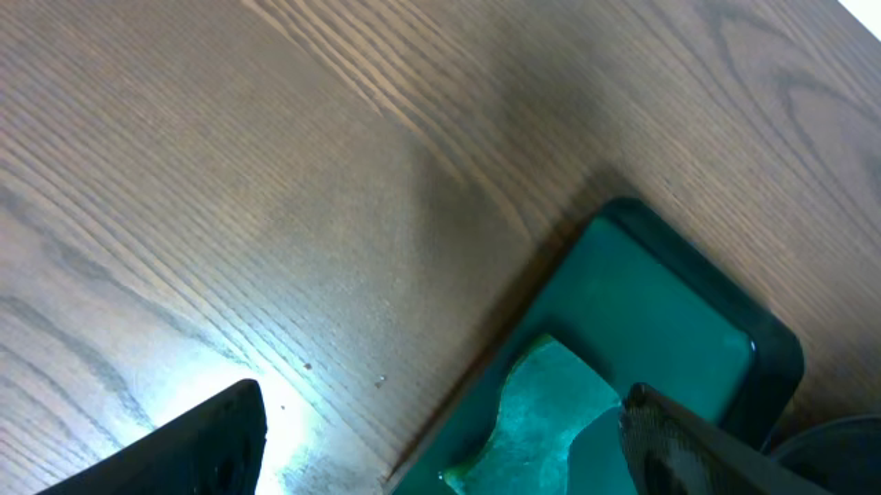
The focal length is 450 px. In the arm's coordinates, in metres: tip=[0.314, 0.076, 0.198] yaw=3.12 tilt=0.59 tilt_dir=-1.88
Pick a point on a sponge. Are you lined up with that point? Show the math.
Sponge: at (551, 414)
Where the gripper would land: (382, 330)
Offset right in the picture ≈ 0.105 m
Offset up in the picture ≈ -0.051 m
Picture right, in the arm's axes = (cos(yaw), sin(yaw)) = (cos(3.12), sin(3.12)) = (-1.000, 0.022)
Picture up, in the arm's axes = (-sin(yaw), cos(yaw)) = (-0.022, -1.000)
Move = offset right × picture right + offset up × picture up = 0.105 × (-1.000, 0.022) + (-0.051) × (-0.022, -1.000) = (-0.104, 0.053) m
Target = tip + move = (0.314, 0.076) + (-0.104, 0.053) = (0.210, 0.129) m
Distance to move = √((-0.104)² + 0.053²) = 0.117 m
Lined up (within 0.02 m)? 0.117 ≥ 0.02, so no
